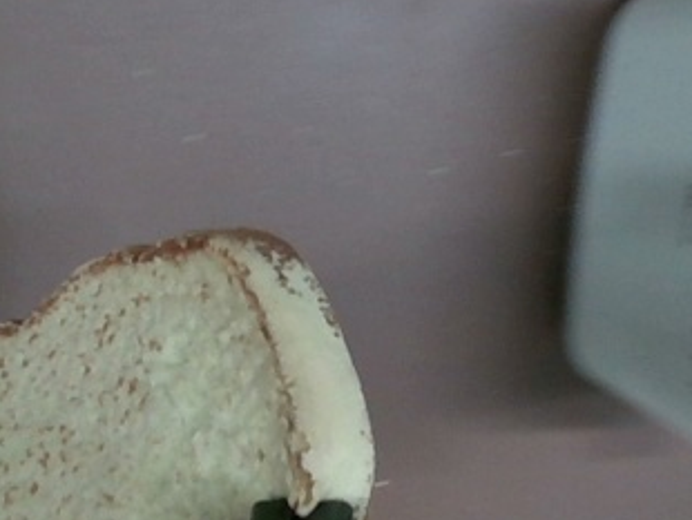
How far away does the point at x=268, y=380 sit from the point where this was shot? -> 167 millimetres
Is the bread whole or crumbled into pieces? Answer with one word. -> Whole
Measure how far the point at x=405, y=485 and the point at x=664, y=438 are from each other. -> 187 millimetres
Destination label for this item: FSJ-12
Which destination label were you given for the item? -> The destination label given is FSJ-12.
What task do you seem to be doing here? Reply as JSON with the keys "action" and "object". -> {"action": "picking up or moving", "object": "slice of bread"}
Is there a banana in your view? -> No, there is no banana in view.
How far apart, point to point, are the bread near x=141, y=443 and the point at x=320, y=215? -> 308 millimetres
